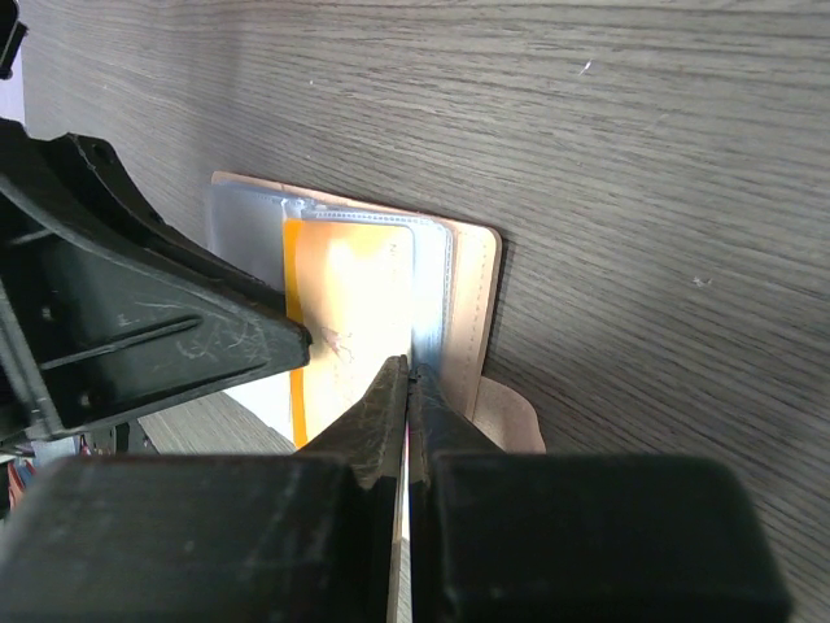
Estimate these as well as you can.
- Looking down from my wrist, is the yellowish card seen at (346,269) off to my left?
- yes
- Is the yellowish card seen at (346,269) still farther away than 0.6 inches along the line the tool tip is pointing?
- yes
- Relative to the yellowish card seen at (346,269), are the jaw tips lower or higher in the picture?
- lower
